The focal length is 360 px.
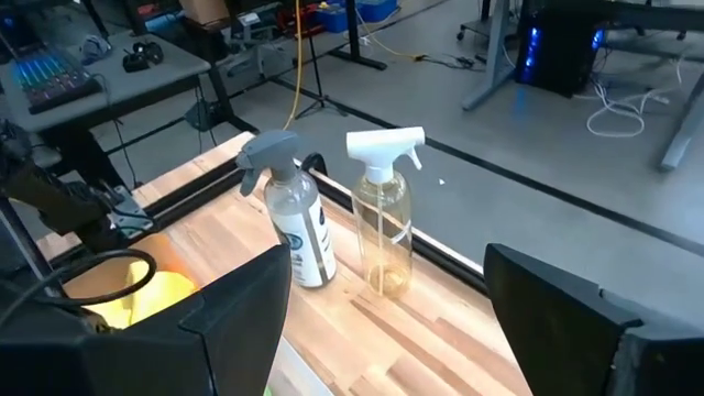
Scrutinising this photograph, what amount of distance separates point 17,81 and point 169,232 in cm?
77.9

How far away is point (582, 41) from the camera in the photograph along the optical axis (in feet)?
7.838

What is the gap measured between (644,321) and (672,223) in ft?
7.061

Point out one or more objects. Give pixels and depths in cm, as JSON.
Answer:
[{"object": "grey-capped bottle", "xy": [298, 221], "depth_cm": 46.9}]

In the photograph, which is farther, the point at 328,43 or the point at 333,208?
the point at 328,43

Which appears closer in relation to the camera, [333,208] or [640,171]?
[333,208]

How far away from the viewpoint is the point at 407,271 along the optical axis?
0.523m

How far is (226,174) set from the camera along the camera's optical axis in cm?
82.7

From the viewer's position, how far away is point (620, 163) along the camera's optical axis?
6.614 ft

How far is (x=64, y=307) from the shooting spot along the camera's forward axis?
12.33 inches

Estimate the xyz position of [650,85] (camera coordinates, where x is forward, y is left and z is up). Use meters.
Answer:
(2.538, -2.100, 0.818)

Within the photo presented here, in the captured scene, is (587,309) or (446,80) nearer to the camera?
(587,309)

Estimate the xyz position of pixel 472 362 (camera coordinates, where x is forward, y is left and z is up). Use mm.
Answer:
(466, -151, -213)

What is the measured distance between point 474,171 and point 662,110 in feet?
4.609

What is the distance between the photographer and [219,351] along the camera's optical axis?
0.208 feet

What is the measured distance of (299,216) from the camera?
46.4cm

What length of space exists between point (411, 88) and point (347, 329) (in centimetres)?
273.0

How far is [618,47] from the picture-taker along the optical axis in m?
2.688
